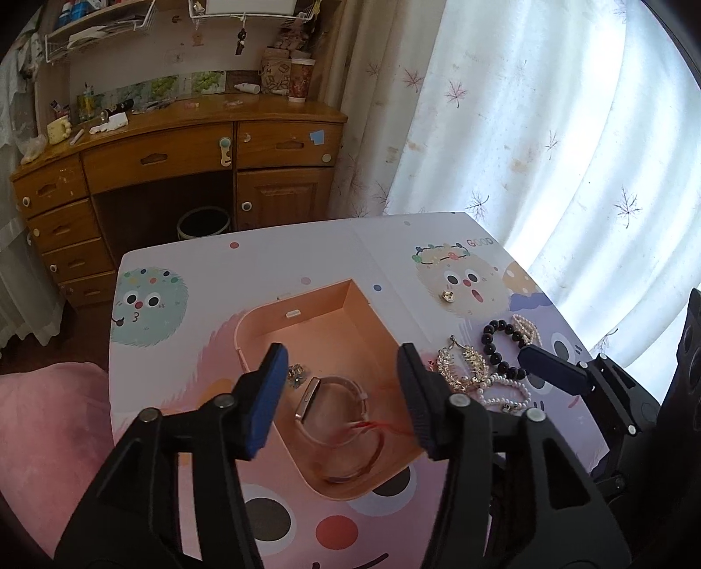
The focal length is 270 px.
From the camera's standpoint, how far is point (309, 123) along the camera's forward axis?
72.7 centimetres

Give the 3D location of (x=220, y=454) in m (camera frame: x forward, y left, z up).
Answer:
(0.051, 0.031, -0.045)

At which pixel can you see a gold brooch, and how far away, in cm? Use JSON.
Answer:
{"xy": [465, 363], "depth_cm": 28.7}

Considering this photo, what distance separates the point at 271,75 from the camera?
0.866m

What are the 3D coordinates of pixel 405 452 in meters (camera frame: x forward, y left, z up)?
(0.203, -0.057, -0.163)

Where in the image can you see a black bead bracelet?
(500,350)

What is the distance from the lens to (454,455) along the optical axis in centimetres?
5.5

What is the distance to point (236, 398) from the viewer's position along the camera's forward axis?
74 mm

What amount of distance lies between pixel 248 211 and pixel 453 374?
0.812 metres

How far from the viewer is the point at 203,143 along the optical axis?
0.628 m

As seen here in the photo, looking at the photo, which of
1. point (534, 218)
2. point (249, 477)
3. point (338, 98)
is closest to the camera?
point (249, 477)

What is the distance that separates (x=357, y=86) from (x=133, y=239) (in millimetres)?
1026

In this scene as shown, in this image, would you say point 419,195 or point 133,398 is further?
point 419,195

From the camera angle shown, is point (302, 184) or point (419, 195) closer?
point (419, 195)

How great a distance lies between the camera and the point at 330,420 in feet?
0.712

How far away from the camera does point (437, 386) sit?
82 mm

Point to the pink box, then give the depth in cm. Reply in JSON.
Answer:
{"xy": [307, 302], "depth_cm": 26.5}

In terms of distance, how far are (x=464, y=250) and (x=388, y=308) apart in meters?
0.232

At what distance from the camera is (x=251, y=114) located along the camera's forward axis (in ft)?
2.101

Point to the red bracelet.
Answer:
(364,447)

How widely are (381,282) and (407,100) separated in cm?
54.1

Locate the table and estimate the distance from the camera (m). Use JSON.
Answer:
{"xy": [272, 258], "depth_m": 0.348}

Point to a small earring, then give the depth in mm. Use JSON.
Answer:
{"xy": [448, 296], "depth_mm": 359}
